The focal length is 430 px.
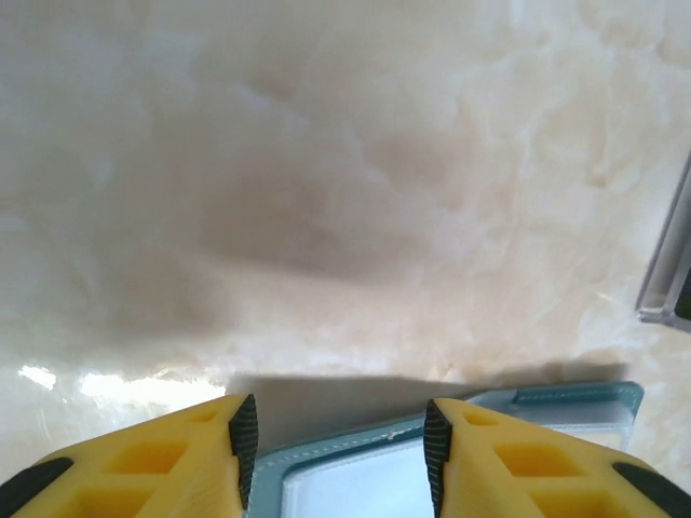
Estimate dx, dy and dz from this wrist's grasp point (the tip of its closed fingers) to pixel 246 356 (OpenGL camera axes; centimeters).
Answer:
(-2.6, 0.9, -2.2)

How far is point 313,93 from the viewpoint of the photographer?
103mm

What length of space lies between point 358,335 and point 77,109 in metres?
0.090

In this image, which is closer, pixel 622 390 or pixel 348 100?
pixel 348 100

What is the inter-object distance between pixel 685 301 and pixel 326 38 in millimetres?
157

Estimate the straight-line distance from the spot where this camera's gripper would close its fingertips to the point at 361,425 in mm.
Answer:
45

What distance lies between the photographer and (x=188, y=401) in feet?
0.375

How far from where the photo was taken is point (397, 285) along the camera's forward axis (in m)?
0.125

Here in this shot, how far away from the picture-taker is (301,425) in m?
0.128

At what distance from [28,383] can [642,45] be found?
197mm

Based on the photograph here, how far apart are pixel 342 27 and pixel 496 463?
0.319 ft

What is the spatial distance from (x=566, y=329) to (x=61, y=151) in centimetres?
16.3

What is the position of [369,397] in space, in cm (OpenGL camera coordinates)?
(1.0, -4.2, -13.3)

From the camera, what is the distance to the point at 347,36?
0.102 m

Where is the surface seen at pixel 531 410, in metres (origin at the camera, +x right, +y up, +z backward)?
(0.068, -0.052, -0.148)

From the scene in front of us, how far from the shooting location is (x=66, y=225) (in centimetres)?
9.4

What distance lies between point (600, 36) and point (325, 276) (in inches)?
4.28

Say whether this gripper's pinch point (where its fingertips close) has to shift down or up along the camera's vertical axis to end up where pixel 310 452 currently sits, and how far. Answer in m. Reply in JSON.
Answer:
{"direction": "down", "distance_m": 0.019}

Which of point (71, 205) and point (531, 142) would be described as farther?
point (531, 142)

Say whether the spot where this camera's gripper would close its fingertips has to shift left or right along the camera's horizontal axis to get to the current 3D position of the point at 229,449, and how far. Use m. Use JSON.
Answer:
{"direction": "left", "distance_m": 0.021}

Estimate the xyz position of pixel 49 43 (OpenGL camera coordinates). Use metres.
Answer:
(-0.058, 0.044, -0.084)

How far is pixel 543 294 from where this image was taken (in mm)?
145

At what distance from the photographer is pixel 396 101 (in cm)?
11.0

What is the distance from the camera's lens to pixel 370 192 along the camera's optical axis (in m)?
0.115

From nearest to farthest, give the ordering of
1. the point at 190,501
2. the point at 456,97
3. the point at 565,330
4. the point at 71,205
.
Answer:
1. the point at 190,501
2. the point at 71,205
3. the point at 456,97
4. the point at 565,330

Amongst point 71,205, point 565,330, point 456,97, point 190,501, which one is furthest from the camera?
point 565,330

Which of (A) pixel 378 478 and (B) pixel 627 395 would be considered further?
(B) pixel 627 395
